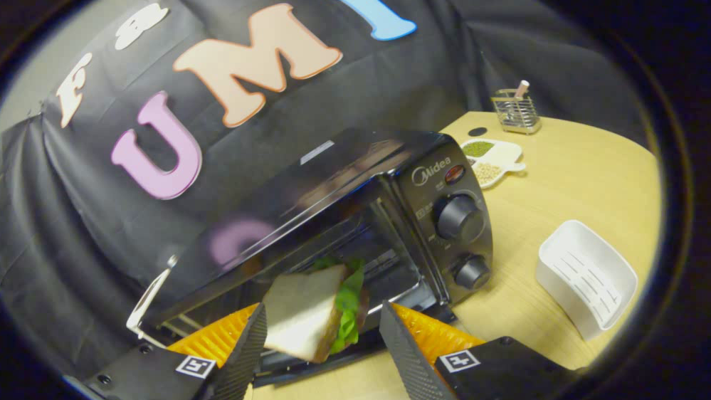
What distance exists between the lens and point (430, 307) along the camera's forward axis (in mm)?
202

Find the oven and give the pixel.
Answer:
[356,212]

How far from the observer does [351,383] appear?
0.18 m

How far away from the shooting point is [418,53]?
530 mm

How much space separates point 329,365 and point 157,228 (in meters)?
0.70

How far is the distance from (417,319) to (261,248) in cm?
10.0

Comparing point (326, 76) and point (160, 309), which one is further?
point (326, 76)

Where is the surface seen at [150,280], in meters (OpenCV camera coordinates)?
(-0.756, 0.335, 0.567)

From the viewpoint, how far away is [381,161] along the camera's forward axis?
142mm

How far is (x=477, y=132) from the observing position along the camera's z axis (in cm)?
52.2

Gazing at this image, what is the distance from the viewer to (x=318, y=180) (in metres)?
0.18

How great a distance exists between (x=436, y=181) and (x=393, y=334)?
0.10 meters

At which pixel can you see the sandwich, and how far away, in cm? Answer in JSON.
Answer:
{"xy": [313, 312], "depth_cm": 16.4}

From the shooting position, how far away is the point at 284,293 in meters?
0.20

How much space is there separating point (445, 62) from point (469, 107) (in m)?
0.18

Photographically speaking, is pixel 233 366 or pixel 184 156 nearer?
pixel 233 366

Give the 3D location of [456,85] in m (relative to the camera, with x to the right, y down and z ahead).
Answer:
(0.328, -0.411, 0.601)

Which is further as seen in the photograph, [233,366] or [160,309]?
[160,309]

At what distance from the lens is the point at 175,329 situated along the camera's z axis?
14.2 centimetres
